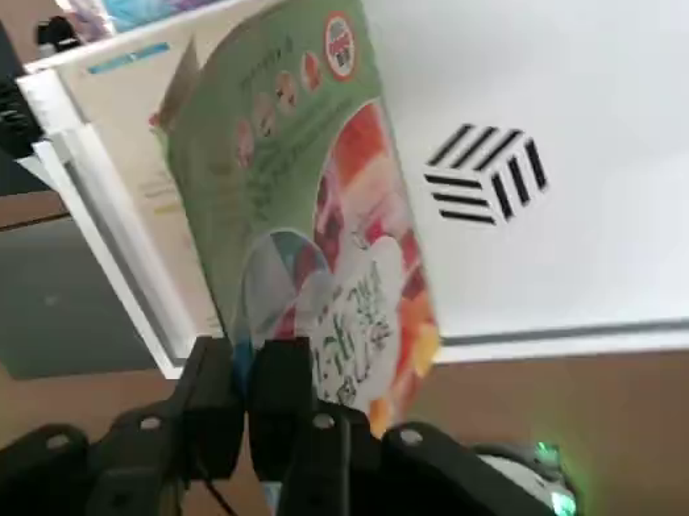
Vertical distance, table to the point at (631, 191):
11.5 centimeters.
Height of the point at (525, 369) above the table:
0.0 centimeters.
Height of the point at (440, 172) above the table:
11.2 centimeters.
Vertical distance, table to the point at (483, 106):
11.4 centimeters.
